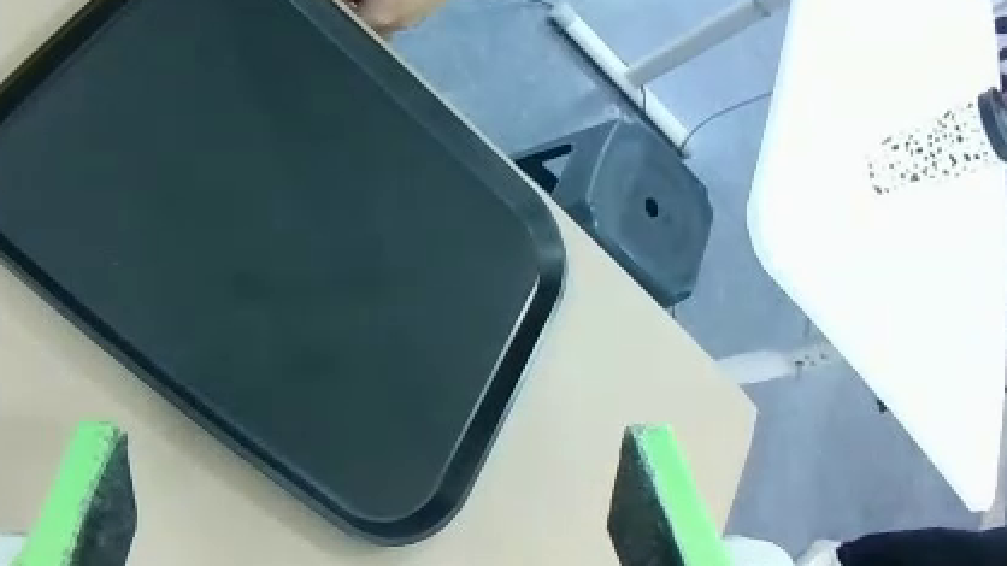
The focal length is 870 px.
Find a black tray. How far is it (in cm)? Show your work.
Position in the image: (213, 172)
Edges: (58, 34), (498, 423)
Size in pixels = sqrt((498 - 58)**2 + (423 - 34)**2) = 587 px
Real size ~ 34.5 cm
Depth = focal length * real size / size in pixels = 870 * 34.5 / 587 = 51.1 cm
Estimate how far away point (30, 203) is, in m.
0.425
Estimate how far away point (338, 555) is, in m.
0.457
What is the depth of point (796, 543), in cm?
191.3
